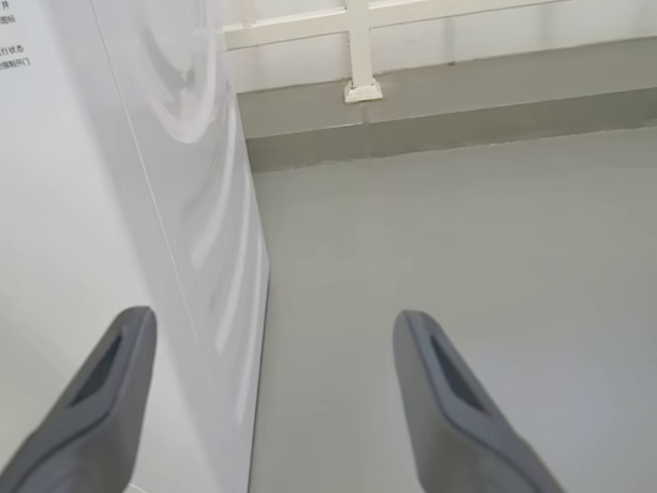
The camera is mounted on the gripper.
How far would I have to move to get from the spot at x=148, y=145 to the spot at x=618, y=175 in a straight line in cm?
=> 80.2 centimetres
Depth to the spot at x=535, y=122, please. Answer in cm.
=> 106.5 centimetres
Please report the distance between the lens and the spot at x=573, y=244. Answer in cm.
=> 83.5 centimetres
How far do you reckon the spot at x=573, y=244 is from the spot at x=427, y=247 in cm?
=> 18.6 centimetres
